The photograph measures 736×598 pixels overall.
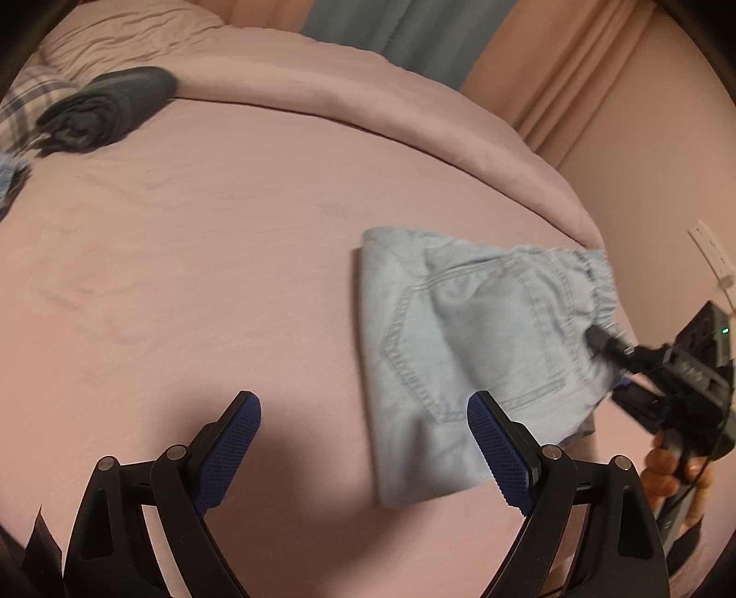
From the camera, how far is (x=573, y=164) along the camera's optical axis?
1.008 meters

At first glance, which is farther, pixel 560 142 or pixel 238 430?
pixel 560 142

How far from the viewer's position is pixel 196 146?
10.25 inches

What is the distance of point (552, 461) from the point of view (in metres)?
0.062

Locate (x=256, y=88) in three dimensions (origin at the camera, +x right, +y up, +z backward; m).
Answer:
(-0.197, 0.404, -0.364)

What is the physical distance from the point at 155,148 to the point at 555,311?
45.3 cm

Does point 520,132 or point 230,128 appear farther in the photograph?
point 520,132

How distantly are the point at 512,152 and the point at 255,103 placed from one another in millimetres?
538

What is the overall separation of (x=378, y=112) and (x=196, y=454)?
0.546 metres

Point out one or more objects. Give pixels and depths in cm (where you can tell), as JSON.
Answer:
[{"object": "rolled dark garment", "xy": [106, 111]}, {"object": "light blue denim pants", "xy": [465, 350]}, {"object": "pink duvet", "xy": [368, 101], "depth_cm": 41.1}]

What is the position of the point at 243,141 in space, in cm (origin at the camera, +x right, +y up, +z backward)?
(-15.9, 22.1, -29.5)

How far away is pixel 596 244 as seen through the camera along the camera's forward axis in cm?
62.0

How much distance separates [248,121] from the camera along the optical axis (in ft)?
1.088

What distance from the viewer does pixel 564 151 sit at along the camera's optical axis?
3.392ft

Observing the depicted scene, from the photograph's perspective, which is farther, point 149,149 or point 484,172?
point 484,172

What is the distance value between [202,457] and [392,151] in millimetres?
468

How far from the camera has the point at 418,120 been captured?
17.17 inches

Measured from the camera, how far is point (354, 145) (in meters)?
0.375
